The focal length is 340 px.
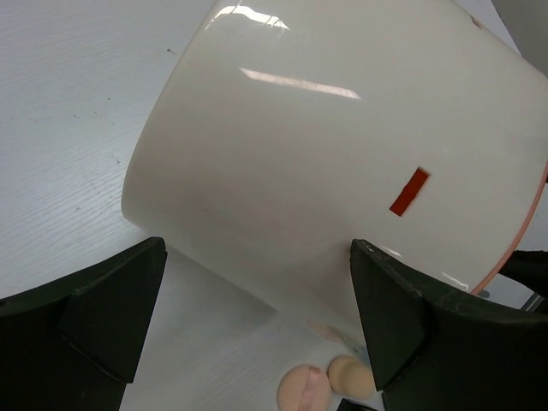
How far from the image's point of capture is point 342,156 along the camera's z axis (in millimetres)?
141

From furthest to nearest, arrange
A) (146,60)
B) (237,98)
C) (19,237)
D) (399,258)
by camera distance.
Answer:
(146,60) → (19,237) → (399,258) → (237,98)

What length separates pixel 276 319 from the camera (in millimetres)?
361

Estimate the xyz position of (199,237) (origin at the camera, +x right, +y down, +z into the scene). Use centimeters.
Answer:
(-3.3, 1.4, 16.5)

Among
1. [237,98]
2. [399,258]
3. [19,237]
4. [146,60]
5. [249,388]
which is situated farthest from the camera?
[146,60]

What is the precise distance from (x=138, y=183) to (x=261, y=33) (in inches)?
3.20

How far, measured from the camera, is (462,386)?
0.214ft

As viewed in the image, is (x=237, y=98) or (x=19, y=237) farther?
(x=19, y=237)

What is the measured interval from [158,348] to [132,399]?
0.155ft

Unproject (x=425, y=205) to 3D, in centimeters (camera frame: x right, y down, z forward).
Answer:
(7.1, -0.1, 14.9)

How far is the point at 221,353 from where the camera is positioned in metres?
0.336

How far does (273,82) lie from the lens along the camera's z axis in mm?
133

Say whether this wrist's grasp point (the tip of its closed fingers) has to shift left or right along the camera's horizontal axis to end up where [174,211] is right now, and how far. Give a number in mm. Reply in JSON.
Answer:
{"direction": "left", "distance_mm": 38}

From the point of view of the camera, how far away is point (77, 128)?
0.325 meters

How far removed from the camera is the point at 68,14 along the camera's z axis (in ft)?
1.119

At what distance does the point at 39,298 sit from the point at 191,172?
7.7 centimetres

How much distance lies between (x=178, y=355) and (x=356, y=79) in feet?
0.967

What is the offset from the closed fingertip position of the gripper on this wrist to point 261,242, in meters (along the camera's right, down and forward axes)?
(0.003, -0.001, 0.010)

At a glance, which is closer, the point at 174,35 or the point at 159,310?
the point at 159,310

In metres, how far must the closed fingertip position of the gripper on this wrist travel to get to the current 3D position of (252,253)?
0.015

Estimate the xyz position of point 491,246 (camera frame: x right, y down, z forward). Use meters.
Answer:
(0.104, 0.017, 0.154)

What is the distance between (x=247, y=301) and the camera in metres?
0.354

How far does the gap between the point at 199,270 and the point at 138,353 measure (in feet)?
0.724

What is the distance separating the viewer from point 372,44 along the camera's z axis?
0.137 m

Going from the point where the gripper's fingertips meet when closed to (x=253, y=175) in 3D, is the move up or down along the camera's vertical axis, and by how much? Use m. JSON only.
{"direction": "up", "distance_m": 0.031}

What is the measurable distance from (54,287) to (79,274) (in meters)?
0.011

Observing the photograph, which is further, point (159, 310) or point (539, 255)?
point (159, 310)
